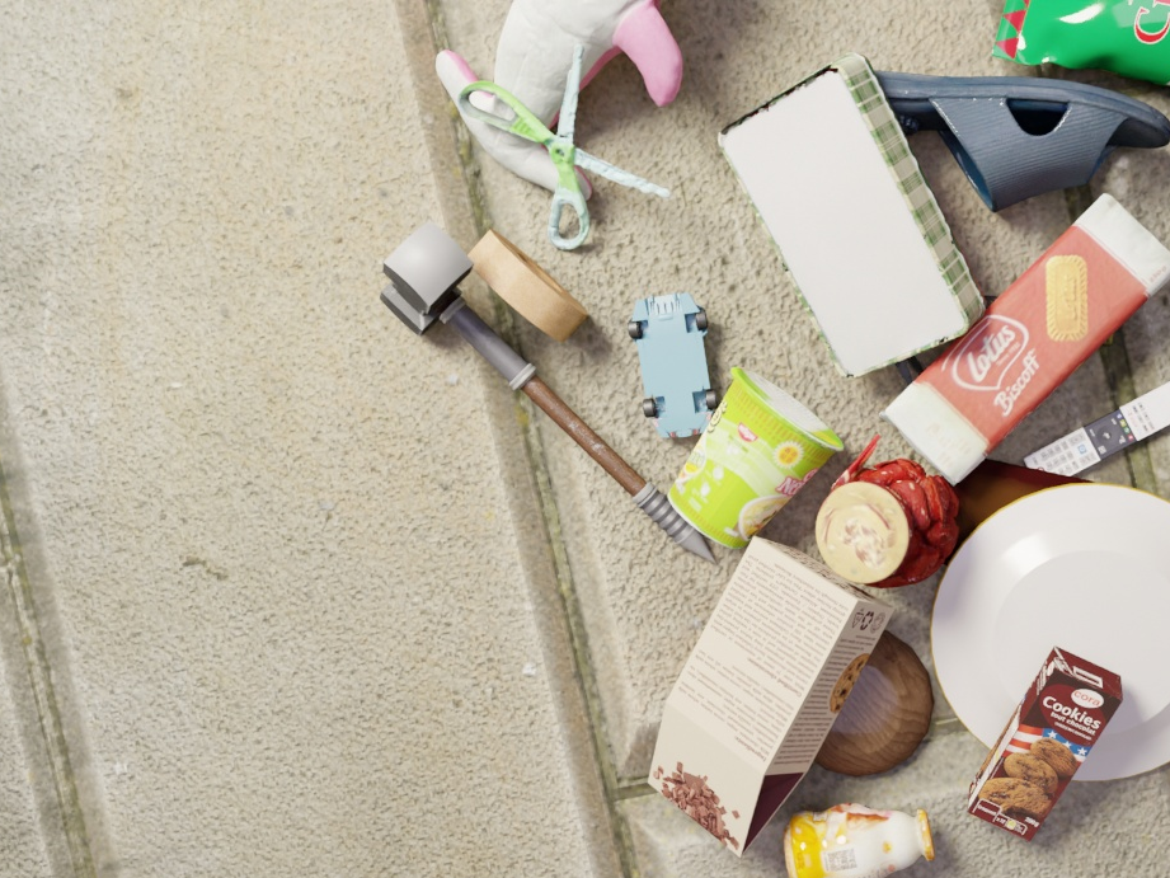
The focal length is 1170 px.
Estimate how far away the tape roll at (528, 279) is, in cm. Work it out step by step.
Edges: (476, 243), (576, 330)
Real size across the line of sight ~ 9.8 cm
Apparent size = sqrt((576 - 476)**2 + (330 - 243)**2) = 133 px
Depth = focal length * real size / apparent size = 1170 * 9.8 / 133 = 86.2 cm
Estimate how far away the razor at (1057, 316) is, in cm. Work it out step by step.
Edges: (987, 312), (1089, 312)
Real size across the line of sight ~ 7.6 cm
Apparent size = 1089 - 987 = 102 px
Depth = focal length * real size / apparent size = 1170 * 7.6 / 102 = 87.2 cm
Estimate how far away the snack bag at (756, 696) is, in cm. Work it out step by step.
Edges: (827, 567), (691, 819)
Real size across the line of sight ~ 20.8 cm
Apparent size = sqrt((827 - 691)**2 + (819 - 567)**2) = 286 px
Depth = focal length * real size / apparent size = 1170 * 20.8 / 286 = 85.1 cm
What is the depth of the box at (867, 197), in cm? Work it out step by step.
Edges: (789, 88), (920, 353)
Real size across the line of sight ~ 20.8 cm
Apparent size = sqrt((920 - 789)**2 + (353 - 88)**2) = 296 px
Depth = focal length * real size / apparent size = 1170 * 20.8 / 296 = 82.2 cm
